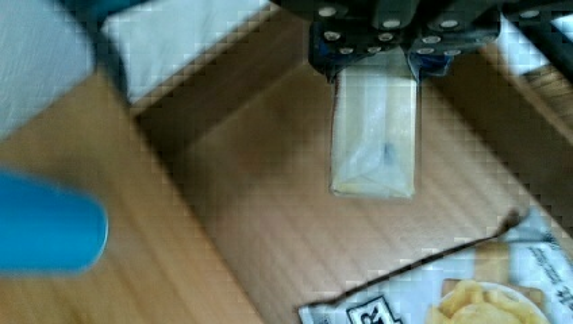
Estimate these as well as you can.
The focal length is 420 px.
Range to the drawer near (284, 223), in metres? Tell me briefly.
In this image, the depth of the drawer near (284, 223) is roughly 0.320 metres.
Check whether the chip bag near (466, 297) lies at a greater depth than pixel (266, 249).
Nope
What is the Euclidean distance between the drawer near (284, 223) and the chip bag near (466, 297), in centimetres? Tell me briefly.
The estimated distance from the chip bag near (466, 297) to the drawer near (284, 223) is 13.4 centimetres.
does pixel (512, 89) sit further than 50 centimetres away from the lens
Nope
